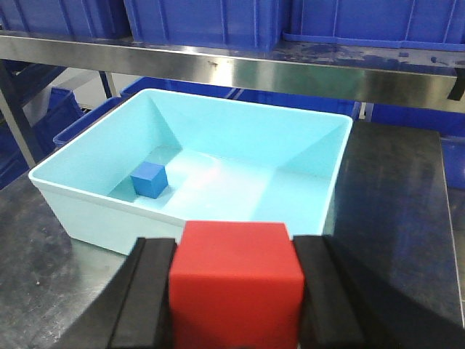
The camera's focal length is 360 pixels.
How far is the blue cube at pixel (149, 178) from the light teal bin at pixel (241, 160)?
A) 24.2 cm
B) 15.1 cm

B) 15.1 cm

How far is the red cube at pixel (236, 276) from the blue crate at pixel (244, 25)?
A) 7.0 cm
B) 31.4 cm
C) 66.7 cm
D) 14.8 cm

C) 66.7 cm

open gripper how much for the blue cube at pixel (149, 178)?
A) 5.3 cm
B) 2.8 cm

A) 5.3 cm

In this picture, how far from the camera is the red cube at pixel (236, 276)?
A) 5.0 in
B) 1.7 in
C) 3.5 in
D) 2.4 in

C) 3.5 in

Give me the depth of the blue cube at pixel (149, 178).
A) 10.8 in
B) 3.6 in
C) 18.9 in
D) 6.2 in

C) 18.9 in

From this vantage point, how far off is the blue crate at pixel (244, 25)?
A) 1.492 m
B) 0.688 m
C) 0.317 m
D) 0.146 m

B) 0.688 m

